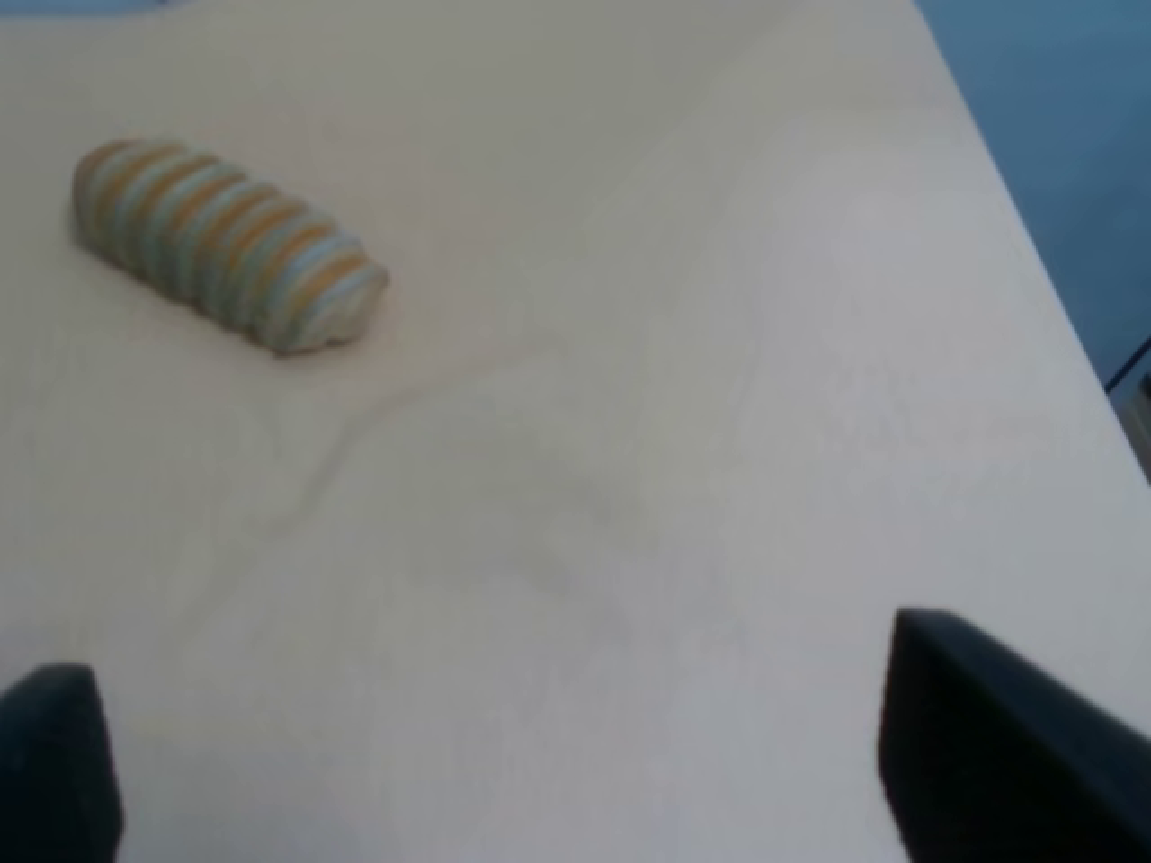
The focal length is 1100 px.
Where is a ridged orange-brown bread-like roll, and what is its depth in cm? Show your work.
Position in the image: (225, 243)
Edge pixels: (77, 167), (368, 317)
Size in pixels = sqrt((368 - 77)^2 + (317 - 167)^2) = 327 px
Actual size: about 12.7 cm
Distance from the camera = focal length * actual size / size in pixels = 1100 * 12.7 / 327 = 42.7 cm
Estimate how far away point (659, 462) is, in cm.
43.6
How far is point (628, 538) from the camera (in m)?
0.416
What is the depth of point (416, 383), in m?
0.452
